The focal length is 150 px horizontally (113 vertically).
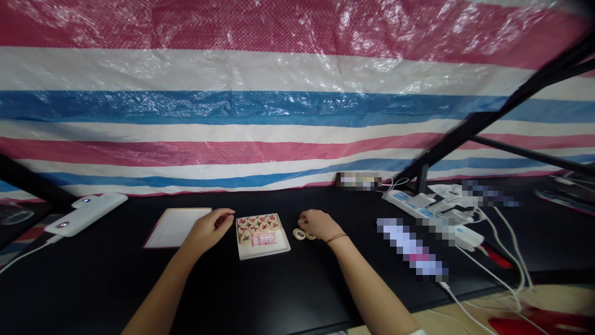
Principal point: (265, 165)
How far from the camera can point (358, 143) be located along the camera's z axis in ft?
1.296

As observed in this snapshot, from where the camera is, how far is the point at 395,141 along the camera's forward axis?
0.450 meters

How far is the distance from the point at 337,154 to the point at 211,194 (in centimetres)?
48.3

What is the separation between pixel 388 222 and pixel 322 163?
46.0 centimetres

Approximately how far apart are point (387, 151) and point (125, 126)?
0.714 metres

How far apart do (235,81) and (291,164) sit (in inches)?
10.79

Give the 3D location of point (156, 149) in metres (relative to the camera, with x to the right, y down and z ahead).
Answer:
(-0.244, -0.049, 0.328)

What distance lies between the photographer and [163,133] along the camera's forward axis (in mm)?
310

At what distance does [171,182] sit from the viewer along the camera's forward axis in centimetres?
40.7

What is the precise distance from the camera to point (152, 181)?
399mm

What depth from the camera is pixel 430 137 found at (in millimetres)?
455

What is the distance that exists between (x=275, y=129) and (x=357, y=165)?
395mm

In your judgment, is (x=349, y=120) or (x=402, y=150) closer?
(x=349, y=120)

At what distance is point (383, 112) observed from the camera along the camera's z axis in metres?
0.296

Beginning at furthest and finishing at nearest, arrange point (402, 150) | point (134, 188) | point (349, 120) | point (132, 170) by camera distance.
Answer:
1. point (402, 150)
2. point (134, 188)
3. point (132, 170)
4. point (349, 120)

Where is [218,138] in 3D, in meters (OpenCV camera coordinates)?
(-0.105, -0.084, 0.327)

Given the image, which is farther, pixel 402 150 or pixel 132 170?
pixel 402 150

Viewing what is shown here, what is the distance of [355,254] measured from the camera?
272 mm

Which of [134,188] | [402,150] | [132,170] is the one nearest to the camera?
[132,170]

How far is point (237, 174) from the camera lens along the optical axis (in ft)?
1.290

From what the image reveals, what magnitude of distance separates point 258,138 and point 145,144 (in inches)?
9.82

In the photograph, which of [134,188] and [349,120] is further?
[134,188]

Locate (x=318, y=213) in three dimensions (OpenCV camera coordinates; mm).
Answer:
(125, 146, 349)
